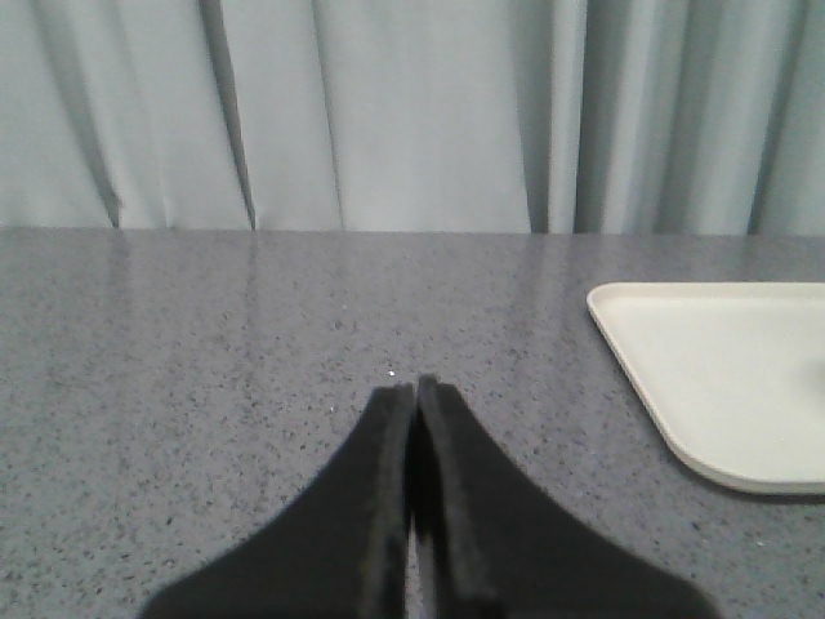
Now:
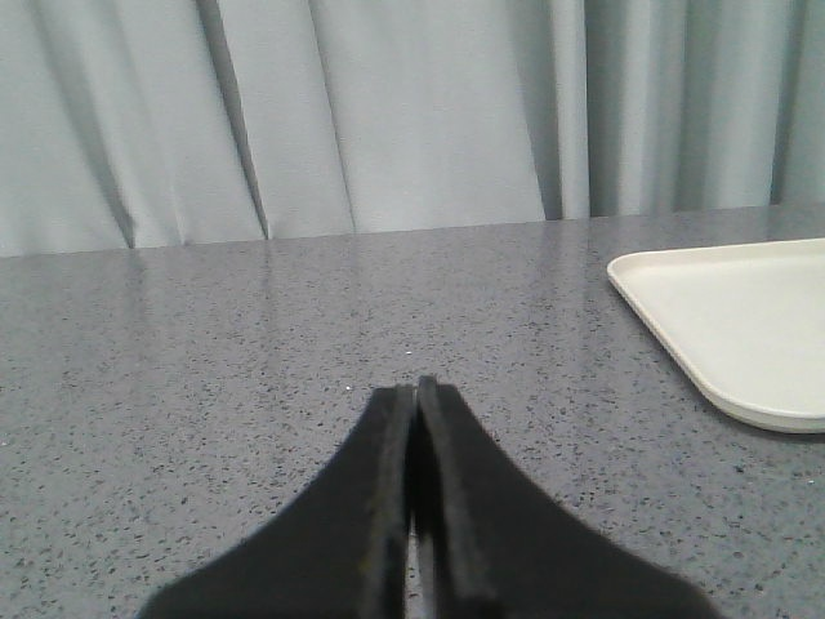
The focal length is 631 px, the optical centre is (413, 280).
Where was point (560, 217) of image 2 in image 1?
[545, 230]
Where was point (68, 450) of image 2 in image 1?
[55, 457]
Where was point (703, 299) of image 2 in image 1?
[675, 337]
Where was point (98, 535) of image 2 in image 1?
[85, 552]
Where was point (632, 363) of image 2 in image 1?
[604, 402]
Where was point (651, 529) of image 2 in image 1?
hidden
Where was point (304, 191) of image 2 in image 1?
[295, 185]
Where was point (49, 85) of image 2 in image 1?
[41, 59]
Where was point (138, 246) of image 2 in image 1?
[123, 227]
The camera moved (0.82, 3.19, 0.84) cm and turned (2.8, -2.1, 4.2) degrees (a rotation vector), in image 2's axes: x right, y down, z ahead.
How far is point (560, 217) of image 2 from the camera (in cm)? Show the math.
Same point in image 1: (545, 230)
Lens distortion: small
Without the rotation = (545, 230) rotated by (-2.8, 2.1, -4.2) degrees = (566, 250)
Disparity in y = 250 - 217 = 33 px
Pixels from centre = 250 - 280 = -30 px
Depth = (focal length × move down - pixels from centre × move ahead) / disparity = (631 × 3.19 - (-30) × 0.84) / 33 = (2012.89 - (-25.2)) / 33 = 2038.09 / 33 = 61.8 cm
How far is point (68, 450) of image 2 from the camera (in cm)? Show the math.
Same point in image 1: (55, 457)
Lens distortion: small
Without the rotation = (55, 457) rotated by (-2.8, 2.1, -4.2) degrees = (94, 512)
Disparity in y = 512 - 450 = 62 px
Pixels from centre = 512 - 280 = 232 px
Depth = (focal length × move down - pixels from centre × move ahead) / disparity = (631 × 3.19 - 232 × 0.84) / 62 = (2012.89 - 194.88) / 62 = 1818.01 / 62 = 29.3 cm
